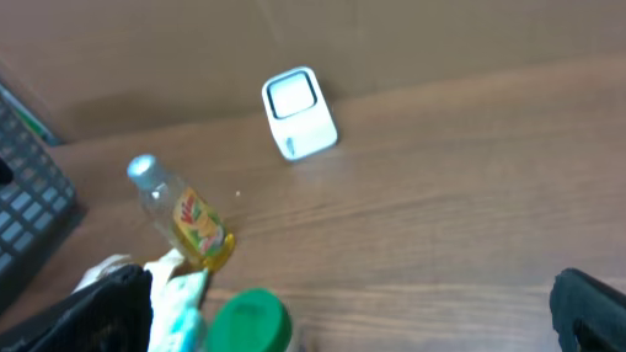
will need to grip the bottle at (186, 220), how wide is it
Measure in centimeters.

5.5 centimeters

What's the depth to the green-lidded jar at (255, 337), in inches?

12.4 inches

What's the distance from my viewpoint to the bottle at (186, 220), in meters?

0.445 meters

